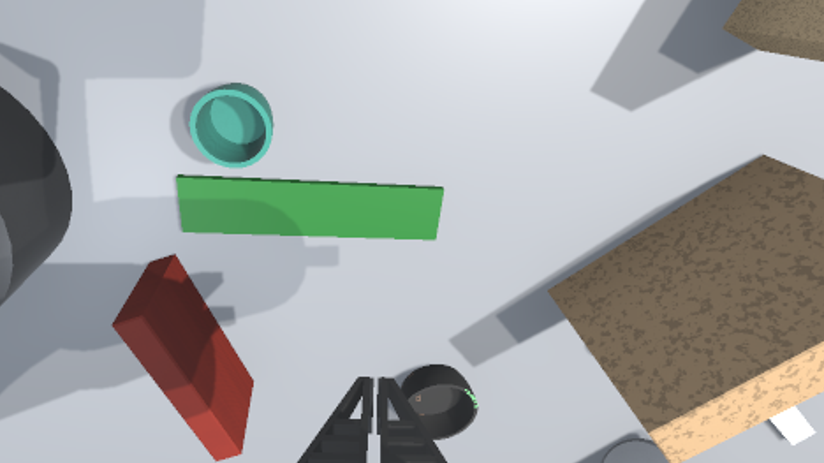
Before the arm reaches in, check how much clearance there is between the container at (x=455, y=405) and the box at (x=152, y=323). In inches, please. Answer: 3.3 inches.
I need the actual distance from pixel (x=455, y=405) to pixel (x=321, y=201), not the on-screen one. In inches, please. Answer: 6.3 inches.
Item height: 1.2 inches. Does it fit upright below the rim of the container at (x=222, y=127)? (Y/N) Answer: N.
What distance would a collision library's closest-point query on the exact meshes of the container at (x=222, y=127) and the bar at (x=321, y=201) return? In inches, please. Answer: 0.6 inches.
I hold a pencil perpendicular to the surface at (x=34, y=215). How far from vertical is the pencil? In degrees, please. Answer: 90 deg.
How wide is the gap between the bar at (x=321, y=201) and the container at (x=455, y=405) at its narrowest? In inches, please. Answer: 3.3 inches.
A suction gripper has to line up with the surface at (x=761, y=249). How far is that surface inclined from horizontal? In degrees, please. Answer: 90 deg.
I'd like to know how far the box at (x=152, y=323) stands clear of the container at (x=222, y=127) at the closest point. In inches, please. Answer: 2.4 inches.
